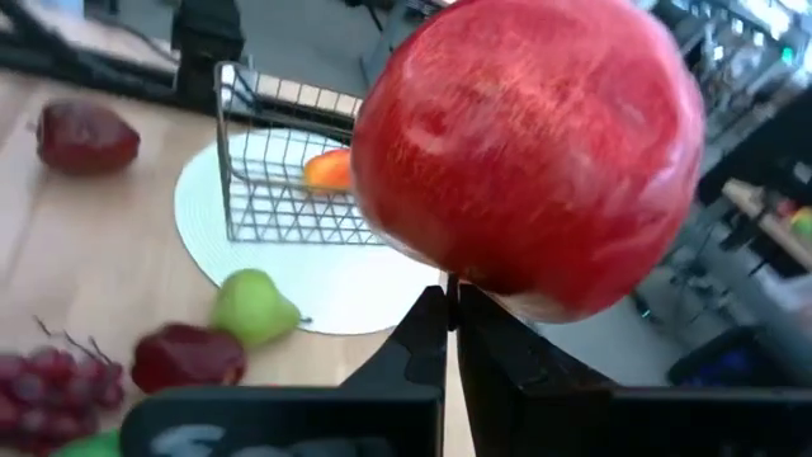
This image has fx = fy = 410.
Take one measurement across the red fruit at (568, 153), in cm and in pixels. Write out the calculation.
Physical span ≈ 6.4 cm
Opposite edges: (392, 58), (683, 216)
Span in pixels = √((683 - 392)² + (216 - 58)²) = 331 px
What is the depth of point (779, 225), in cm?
200.1
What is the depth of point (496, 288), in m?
0.09
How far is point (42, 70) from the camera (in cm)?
51.1
